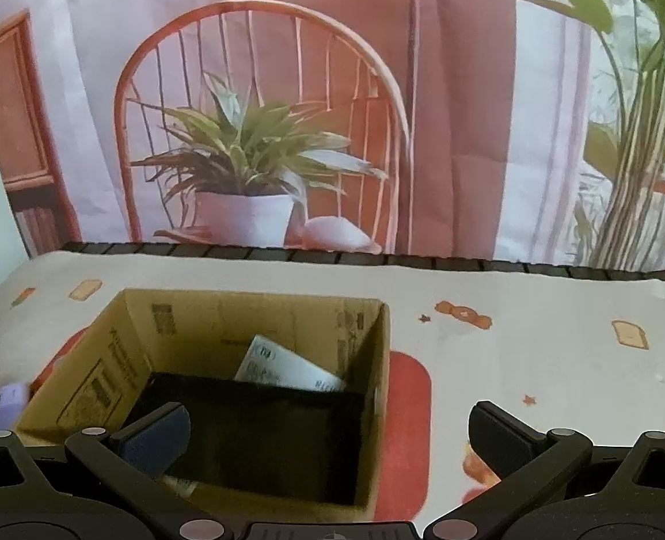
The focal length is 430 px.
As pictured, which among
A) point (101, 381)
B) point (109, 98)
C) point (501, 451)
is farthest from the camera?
point (109, 98)

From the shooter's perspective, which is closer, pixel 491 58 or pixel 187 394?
pixel 187 394

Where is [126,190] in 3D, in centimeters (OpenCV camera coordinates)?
(-32.1, -12.9, 61.1)

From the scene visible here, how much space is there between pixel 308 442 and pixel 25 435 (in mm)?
194

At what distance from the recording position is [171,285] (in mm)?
515

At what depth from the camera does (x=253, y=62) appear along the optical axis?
1.536 feet

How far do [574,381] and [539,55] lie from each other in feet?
1.130

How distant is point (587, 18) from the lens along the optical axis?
0.349 meters

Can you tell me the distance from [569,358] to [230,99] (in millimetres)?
489

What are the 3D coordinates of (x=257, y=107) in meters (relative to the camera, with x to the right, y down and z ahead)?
(-0.094, -0.202, 0.502)

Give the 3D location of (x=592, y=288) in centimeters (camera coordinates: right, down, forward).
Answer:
(32.8, 1.8, 47.0)

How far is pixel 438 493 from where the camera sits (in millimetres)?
264

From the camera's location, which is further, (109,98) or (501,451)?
(109,98)

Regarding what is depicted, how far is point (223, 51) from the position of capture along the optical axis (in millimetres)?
466

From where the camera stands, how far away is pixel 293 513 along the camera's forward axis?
0.527ft

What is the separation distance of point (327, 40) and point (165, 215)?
0.357 m

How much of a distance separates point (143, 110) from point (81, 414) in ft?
1.426

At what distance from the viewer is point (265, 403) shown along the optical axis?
321 mm

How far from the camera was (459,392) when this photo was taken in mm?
346

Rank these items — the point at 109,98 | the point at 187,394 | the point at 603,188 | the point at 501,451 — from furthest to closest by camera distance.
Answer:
the point at 109,98 > the point at 603,188 > the point at 187,394 > the point at 501,451

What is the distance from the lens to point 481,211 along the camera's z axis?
0.517m

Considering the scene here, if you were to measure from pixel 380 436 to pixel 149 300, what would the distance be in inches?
8.39

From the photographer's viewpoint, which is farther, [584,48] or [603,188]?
[603,188]
